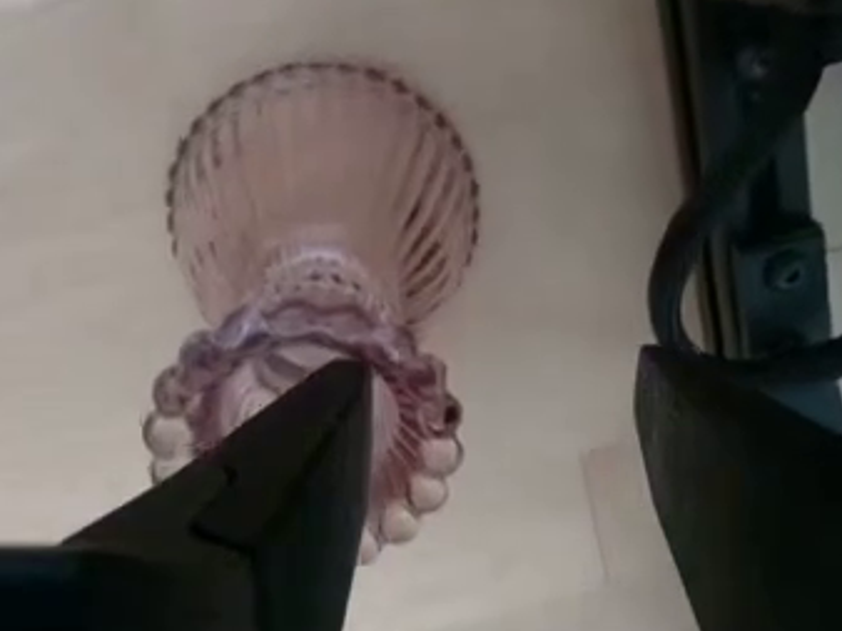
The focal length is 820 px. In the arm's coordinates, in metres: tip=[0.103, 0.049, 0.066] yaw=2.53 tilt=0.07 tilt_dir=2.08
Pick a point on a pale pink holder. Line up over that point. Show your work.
Pale pink holder: at (325, 178)
Spot straight below the gripper: (455, 198)
Offset right in the image ~ -0.028 m
Offset up in the image ~ 0.006 m
Image right, in the arm's axes = (cos(yaw), sin(yaw)) = (cos(2.53), sin(2.53)) = (-0.819, 0.574)
Image up, in the arm's axes = (-sin(yaw), cos(yaw)) = (-0.574, -0.819)
Move = offset right * image right + offset up * image up = -0.028 * (-0.819, 0.574) + 0.006 * (-0.574, -0.819) = (0.019, -0.021) m
Target = tip + move = (0.103, 0.049) + (0.019, -0.021) = (0.122, 0.028) m
Length of the move = sqrt(0.019**2 + (-0.021)**2) = 0.028 m
Lined up to begin with (within 0.02 m)? 0.028 >= 0.02, so no
